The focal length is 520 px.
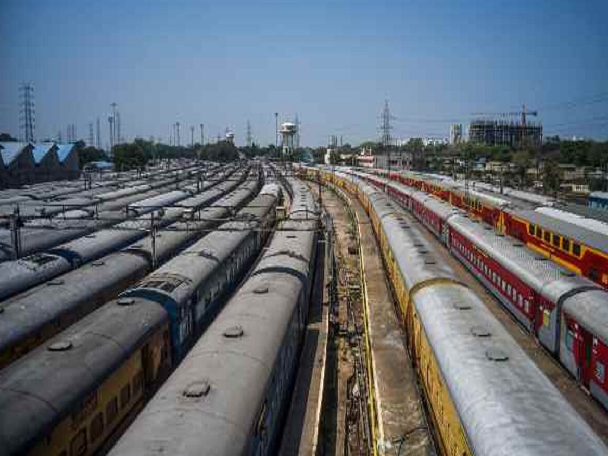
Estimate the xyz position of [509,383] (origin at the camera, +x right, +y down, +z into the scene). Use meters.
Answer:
(4.12, 3.12, 10.32)

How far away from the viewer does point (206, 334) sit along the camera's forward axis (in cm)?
1430

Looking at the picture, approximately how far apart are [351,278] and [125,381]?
20933 mm

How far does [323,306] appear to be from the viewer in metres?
27.1

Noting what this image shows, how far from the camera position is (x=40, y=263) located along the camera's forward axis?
22449mm

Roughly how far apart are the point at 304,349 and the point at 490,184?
5904cm

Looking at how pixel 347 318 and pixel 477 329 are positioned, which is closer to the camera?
pixel 477 329

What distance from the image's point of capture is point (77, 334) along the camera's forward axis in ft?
45.5

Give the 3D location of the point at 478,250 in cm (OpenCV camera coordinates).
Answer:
(917, 116, 2704)

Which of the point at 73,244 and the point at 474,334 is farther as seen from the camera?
the point at 73,244

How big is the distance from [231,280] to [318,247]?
15063 mm

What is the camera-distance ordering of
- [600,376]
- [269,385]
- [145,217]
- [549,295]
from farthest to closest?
[145,217]
[549,295]
[600,376]
[269,385]

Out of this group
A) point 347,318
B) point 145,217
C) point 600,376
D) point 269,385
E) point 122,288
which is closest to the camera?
point 269,385

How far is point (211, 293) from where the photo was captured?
2228 centimetres

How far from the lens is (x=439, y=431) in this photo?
1295 cm

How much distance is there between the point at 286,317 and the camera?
16.2 metres

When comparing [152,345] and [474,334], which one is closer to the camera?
[474,334]

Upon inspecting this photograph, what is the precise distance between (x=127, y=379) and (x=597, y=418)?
541 inches

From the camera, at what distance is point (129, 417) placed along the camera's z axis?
14275 mm

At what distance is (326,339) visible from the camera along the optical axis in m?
21.5

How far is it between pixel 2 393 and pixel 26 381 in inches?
22.9

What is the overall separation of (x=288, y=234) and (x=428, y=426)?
650 inches

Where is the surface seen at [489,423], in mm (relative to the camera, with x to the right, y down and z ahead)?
(3298, 3494, 9195)
